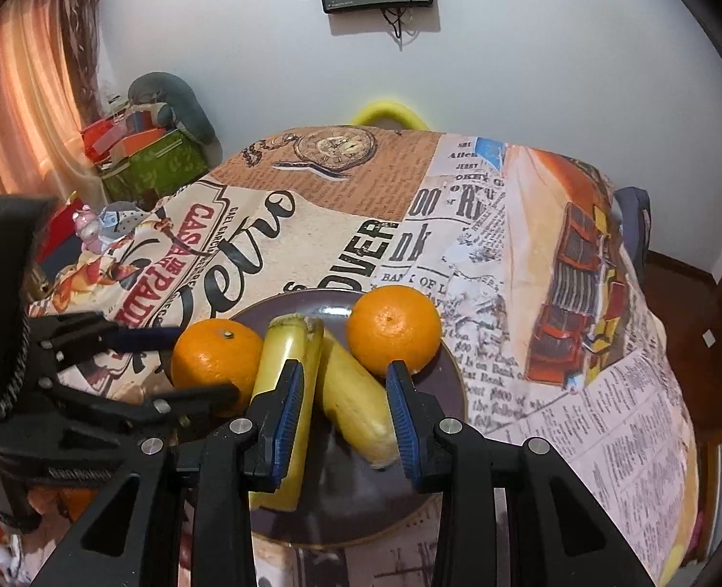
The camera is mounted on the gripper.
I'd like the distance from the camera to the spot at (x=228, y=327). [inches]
7.0in
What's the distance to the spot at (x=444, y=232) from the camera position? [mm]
299mm
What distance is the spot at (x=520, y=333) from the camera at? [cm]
21.3cm
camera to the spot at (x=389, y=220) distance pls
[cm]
33.6cm
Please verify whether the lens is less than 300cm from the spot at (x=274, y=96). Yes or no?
yes
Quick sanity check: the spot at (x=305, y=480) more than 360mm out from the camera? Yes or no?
no
